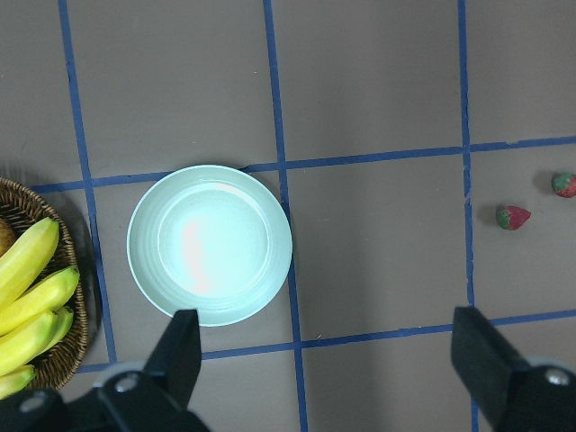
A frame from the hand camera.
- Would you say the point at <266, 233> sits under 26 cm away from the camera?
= no
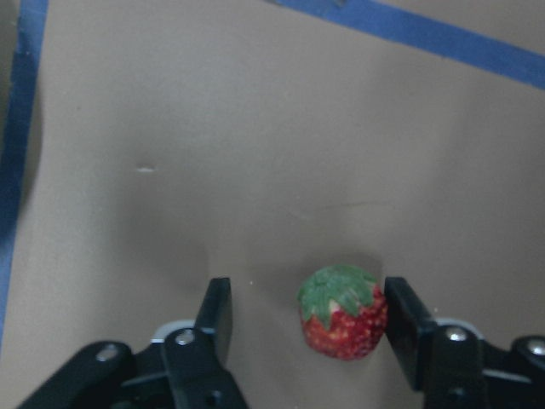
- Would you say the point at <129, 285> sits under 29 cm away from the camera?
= yes
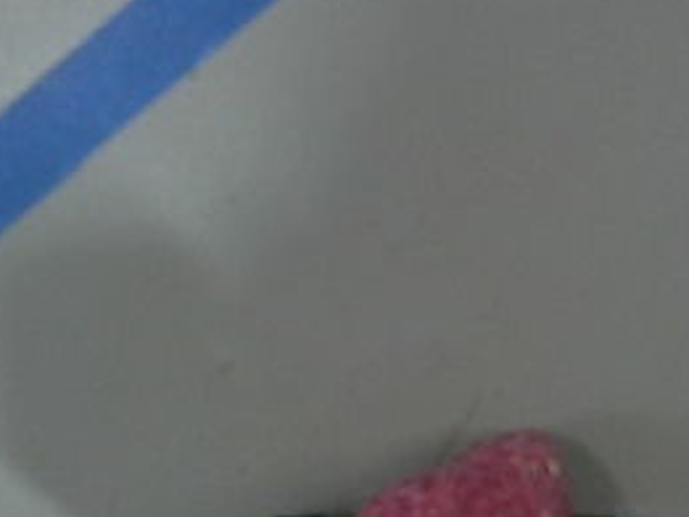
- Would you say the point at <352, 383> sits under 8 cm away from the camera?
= no
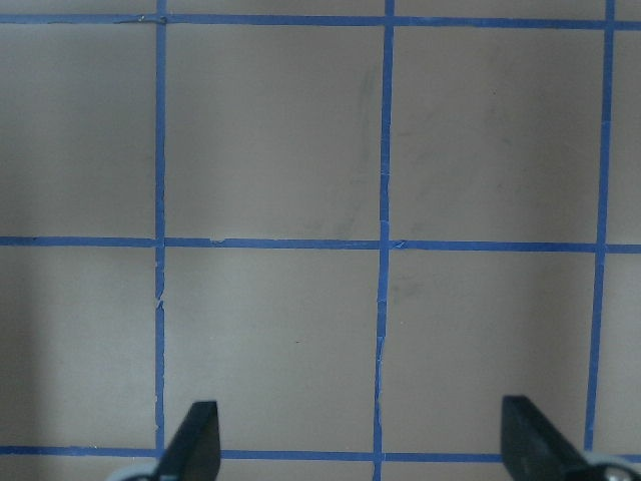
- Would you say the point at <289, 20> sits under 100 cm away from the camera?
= yes
